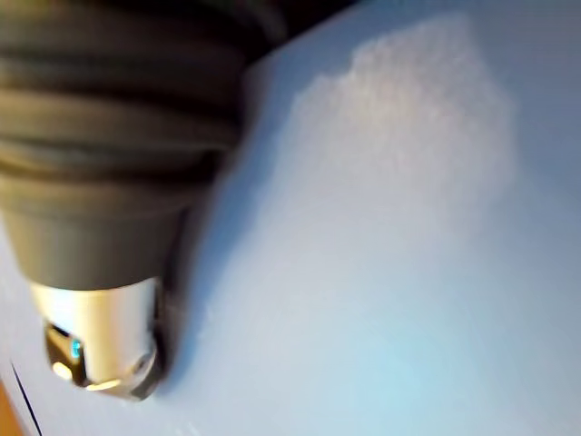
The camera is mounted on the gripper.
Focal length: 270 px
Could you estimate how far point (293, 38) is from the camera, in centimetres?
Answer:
About 7.9 centimetres.
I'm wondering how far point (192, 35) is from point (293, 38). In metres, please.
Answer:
That's roughly 0.034 metres.
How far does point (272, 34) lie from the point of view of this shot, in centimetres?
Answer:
Somewhere near 7.1 centimetres.
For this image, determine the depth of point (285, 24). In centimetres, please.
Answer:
That's 6.9 centimetres.
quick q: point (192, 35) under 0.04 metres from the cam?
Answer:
No.
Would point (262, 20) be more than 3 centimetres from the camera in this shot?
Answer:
Yes.
